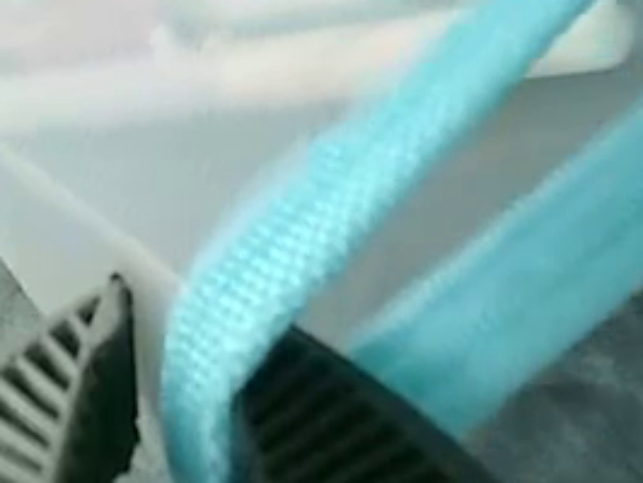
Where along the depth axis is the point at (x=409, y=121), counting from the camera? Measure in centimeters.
11.5 cm
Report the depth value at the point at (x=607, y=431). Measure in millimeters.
182 mm
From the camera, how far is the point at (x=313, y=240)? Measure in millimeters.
111 mm
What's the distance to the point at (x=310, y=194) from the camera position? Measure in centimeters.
11.3 cm
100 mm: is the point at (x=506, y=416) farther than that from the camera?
yes
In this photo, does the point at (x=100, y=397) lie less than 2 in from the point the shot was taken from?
no
